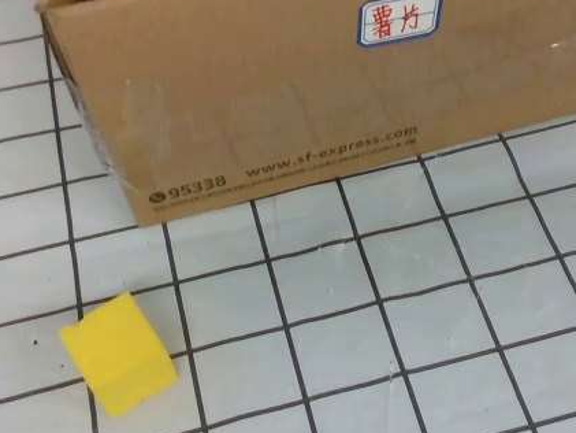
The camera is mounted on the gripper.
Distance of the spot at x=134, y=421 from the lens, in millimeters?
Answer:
393 mm
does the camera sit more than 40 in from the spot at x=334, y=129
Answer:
Nope
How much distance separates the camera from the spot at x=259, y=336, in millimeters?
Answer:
414 mm
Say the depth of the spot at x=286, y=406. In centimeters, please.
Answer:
39.1 cm
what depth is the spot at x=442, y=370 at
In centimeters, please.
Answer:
39.5 cm
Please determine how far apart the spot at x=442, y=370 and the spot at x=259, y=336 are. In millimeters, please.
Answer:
93 mm
